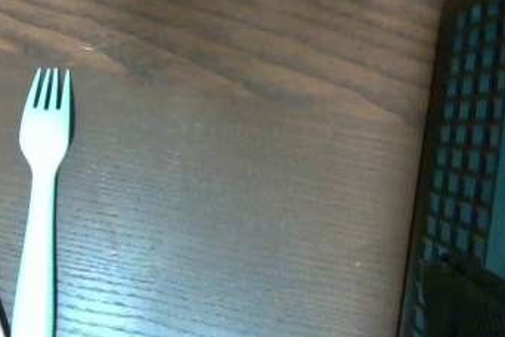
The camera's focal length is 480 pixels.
- Laying a cloth over one half of the frame, left or right, which half leaves the white fork at (46, 116) uncovered?
- right
- Is it true that the white handle at (33, 315) is anywhere but the left half of the image?
- no
